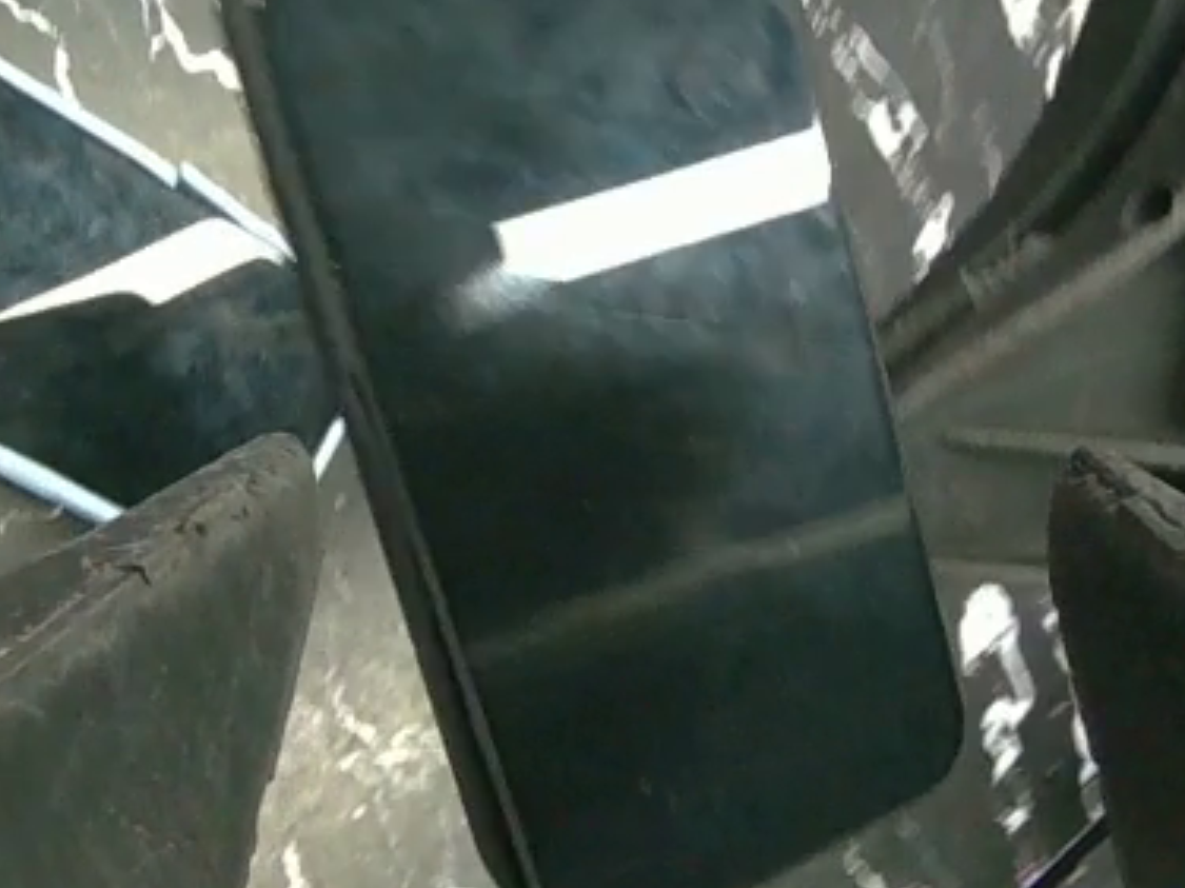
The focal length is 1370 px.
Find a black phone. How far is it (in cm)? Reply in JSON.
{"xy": [516, 36], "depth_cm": 17.6}
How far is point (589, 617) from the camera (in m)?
0.187
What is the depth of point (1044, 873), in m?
0.436
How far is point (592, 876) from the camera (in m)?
0.190
